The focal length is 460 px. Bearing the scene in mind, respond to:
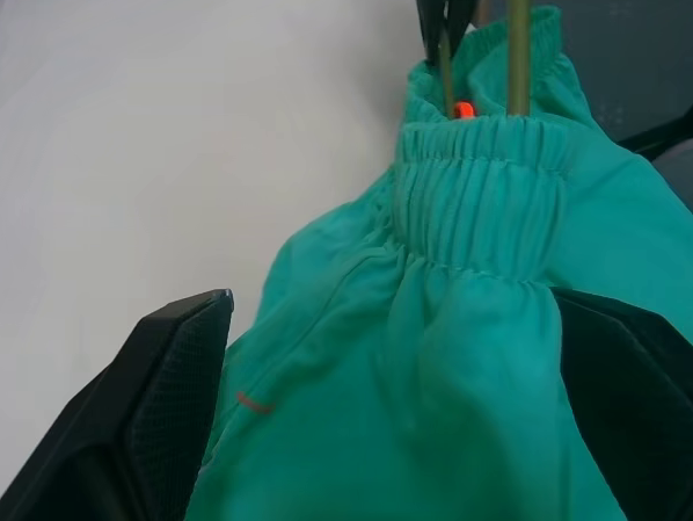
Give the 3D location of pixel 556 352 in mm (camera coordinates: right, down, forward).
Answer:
(36, 16, 78)

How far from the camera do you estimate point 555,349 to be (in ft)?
0.257

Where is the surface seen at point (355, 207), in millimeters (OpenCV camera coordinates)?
(4, -25, 211)

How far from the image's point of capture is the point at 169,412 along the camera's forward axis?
0.225 ft

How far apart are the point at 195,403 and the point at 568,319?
7.2cm

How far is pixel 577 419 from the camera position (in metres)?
0.087

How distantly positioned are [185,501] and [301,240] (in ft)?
0.448

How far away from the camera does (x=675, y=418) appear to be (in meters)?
0.063

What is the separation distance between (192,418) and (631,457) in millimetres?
72

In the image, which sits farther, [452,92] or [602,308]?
[452,92]

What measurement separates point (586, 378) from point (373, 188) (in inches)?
5.80

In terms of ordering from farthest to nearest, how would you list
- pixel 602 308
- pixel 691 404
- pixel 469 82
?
pixel 469 82 → pixel 602 308 → pixel 691 404

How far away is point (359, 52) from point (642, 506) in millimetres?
312

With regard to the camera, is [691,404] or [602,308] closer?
[691,404]

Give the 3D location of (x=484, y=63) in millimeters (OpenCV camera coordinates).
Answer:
(70, -100, 231)

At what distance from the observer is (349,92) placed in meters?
0.299

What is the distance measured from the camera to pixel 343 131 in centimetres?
28.1

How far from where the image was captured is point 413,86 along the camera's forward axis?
22.8cm

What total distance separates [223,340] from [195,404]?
20mm

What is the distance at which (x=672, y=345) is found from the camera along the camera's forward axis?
69 mm

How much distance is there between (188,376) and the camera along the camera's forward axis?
0.076 meters

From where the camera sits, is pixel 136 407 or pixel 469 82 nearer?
pixel 136 407

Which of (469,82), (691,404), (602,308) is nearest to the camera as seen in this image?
(691,404)
